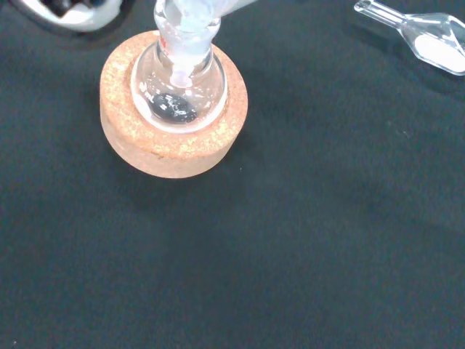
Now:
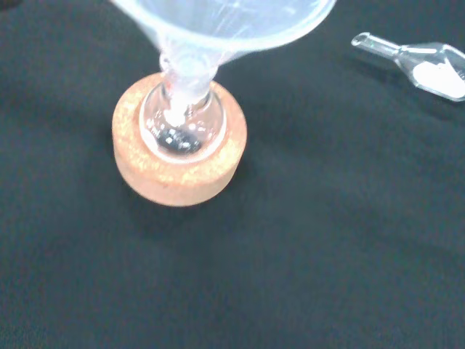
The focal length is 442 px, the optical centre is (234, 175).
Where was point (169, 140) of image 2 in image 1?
[164, 107]
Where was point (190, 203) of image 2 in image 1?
[186, 176]
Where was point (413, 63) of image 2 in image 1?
[416, 34]
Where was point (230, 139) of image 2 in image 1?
[230, 109]
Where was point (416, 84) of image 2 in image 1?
[418, 56]
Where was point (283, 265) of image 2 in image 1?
[283, 243]
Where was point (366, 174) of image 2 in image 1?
[367, 148]
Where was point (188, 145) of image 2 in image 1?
[185, 113]
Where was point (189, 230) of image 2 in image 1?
[184, 204]
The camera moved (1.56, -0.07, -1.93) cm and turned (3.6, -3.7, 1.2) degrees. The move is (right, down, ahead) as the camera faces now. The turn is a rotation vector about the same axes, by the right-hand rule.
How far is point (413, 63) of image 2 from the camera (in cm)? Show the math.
In image 1: (416, 34)
Lens distortion: small
With the camera's turn undone = (416, 34) rotated by (-3.6, 3.7, -1.2) degrees = (444, 56)
Parallax in x = 444 - 413 = 31 px
Pixels from centre = 444 - 234 = 210 px
Depth = (focal length × move right - pixels from centre × move ahead) / parallax = (442 × 1.56 - 210 × (-1.93)) / 31 = (689.52 - (-405.3)) / 31 = 1094.82 / 31 = 35.3 cm
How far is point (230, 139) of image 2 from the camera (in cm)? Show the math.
In image 1: (230, 109)
Lens distortion: small
With the camera's turn undone = (230, 109) rotated by (-3.6, 3.7, -1.2) degrees = (257, 137)
Parallax in x = 257 - 230 = 27 px
Pixels from centre = 257 - 234 = 23 px
Depth = (focal length × move right - pixels from centre × move ahead) / parallax = (442 × 1.56 - 23 × (-1.93)) / 27 = (689.52 - (-44.39)) / 27 = 733.91 / 27 = 27.2 cm
